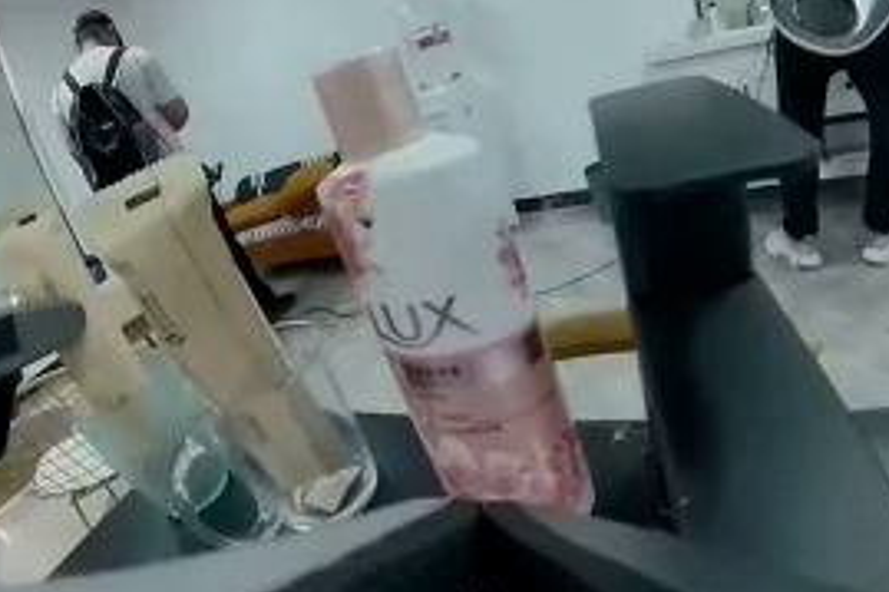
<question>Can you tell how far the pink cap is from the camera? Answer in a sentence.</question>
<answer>From the viewpoint of this photo, the pink cap is 14.5 centimeters away.</answer>
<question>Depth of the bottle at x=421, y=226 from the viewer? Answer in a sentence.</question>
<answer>The camera sees the bottle at x=421, y=226 at a depth of 15.1 centimeters.</answer>
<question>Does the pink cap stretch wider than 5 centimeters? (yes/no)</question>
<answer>no</answer>
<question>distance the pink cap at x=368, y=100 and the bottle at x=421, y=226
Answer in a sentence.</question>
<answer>The distance separating the pink cap at x=368, y=100 and the bottle at x=421, y=226 is roughly 4.1 centimeters.</answer>
